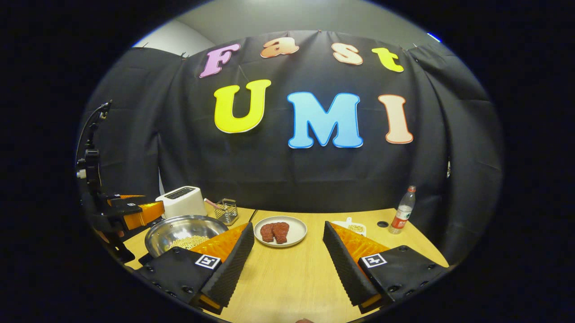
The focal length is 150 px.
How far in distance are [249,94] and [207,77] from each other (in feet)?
1.31

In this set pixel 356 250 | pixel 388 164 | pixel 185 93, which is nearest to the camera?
pixel 356 250

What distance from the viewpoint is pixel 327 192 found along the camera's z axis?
2.291 feet

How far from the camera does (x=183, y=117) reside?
28.12 inches

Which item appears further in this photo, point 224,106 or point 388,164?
point 224,106

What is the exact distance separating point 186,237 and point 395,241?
74.2cm

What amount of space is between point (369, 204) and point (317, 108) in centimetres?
62.4

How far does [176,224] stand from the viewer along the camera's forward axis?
0.33 m

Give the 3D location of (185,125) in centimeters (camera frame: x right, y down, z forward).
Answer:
(-65.7, -28.6, 72.1)

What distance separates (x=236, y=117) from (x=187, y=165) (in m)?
0.46

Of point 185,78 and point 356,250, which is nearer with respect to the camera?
point 356,250

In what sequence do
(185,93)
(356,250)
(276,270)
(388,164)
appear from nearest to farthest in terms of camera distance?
(356,250), (276,270), (388,164), (185,93)

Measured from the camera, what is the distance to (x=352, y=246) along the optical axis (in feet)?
0.30

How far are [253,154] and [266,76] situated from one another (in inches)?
19.79

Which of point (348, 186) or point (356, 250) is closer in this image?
point (356, 250)

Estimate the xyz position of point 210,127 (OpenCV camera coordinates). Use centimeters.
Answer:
(-44.6, -24.5, 71.9)

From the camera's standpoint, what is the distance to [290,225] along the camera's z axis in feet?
1.87

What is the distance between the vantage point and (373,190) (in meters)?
0.66

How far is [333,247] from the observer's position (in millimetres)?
111

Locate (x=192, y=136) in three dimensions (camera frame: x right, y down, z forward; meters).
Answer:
(-0.593, -0.200, 0.729)

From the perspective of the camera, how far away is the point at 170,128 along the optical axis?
72.1cm

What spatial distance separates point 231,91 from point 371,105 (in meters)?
0.77

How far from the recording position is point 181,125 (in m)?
0.72
